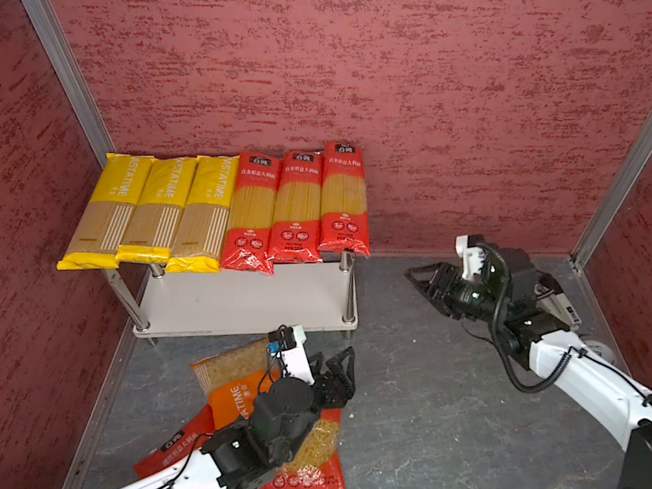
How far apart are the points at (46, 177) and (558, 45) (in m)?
0.988
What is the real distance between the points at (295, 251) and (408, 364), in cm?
43.7
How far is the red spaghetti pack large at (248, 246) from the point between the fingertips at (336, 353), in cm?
23.2
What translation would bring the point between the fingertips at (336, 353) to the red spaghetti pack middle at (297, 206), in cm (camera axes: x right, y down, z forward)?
-6.9, -25.7, 2.5
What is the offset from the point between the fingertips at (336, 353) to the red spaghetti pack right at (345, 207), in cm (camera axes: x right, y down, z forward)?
1.6, -25.6, 3.1
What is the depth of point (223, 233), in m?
0.757
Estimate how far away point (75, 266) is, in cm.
71.6
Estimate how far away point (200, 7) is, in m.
0.792
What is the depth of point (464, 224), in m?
1.178
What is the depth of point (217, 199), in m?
0.805
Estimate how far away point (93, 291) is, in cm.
98.7
